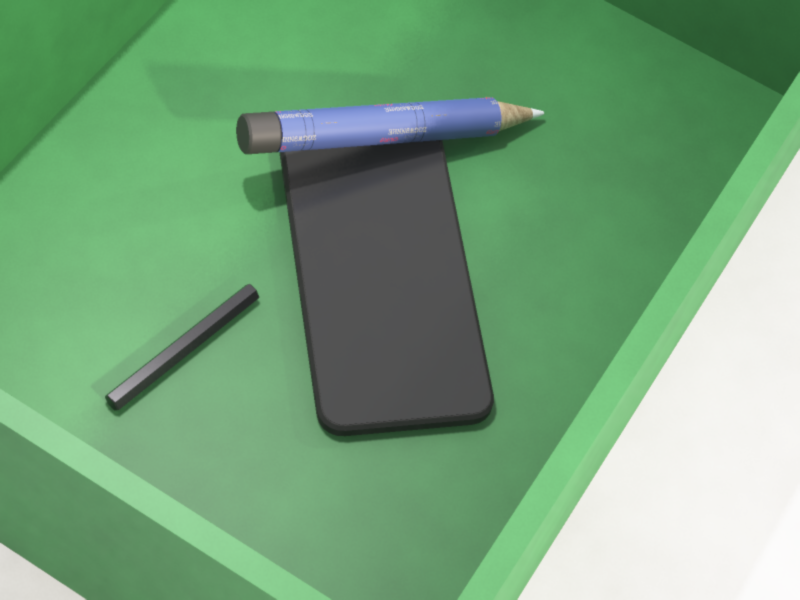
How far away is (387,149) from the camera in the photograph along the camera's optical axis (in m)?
0.76

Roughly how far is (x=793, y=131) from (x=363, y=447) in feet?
0.70

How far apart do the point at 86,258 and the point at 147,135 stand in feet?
0.23

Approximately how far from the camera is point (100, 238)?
0.73 m

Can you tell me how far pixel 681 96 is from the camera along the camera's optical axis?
80.4 cm

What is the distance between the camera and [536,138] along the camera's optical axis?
78.1 centimetres

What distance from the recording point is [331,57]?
0.79m

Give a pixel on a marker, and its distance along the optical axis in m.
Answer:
(376, 124), 0.736 m

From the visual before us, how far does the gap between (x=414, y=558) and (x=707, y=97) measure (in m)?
0.28

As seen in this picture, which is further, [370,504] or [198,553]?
[370,504]

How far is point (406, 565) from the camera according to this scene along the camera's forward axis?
664mm

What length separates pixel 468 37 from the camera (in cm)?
80.9

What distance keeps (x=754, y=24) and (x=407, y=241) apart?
0.20 metres

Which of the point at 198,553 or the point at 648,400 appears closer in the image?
the point at 198,553

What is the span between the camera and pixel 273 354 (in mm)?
707

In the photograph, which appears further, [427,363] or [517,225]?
[517,225]

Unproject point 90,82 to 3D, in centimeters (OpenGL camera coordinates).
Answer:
(-14.2, 10.0, -77.1)

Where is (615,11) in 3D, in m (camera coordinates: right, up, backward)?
(0.106, 0.142, -0.827)
